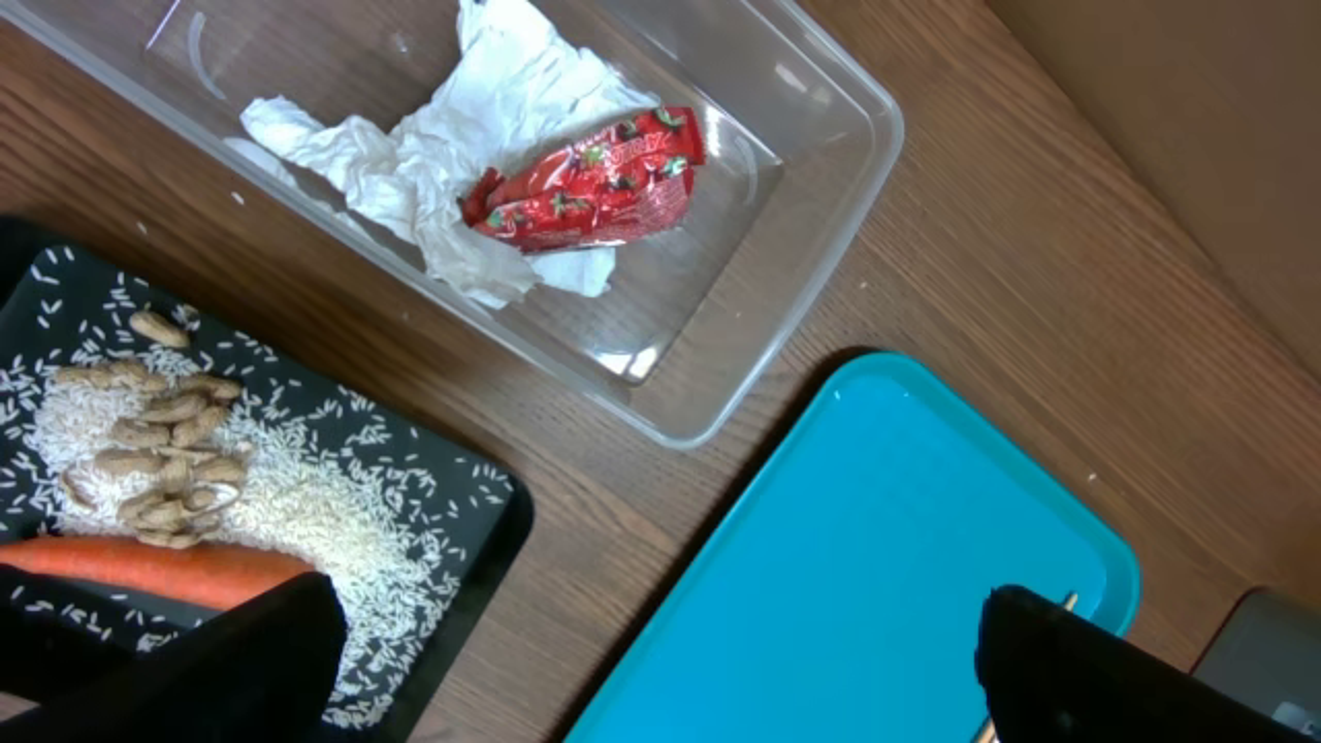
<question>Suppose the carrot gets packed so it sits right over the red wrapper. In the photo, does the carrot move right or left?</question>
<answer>right</answer>
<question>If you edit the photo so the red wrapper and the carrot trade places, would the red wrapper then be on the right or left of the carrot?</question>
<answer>left</answer>
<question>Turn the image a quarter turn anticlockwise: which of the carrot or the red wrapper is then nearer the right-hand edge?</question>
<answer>the carrot</answer>
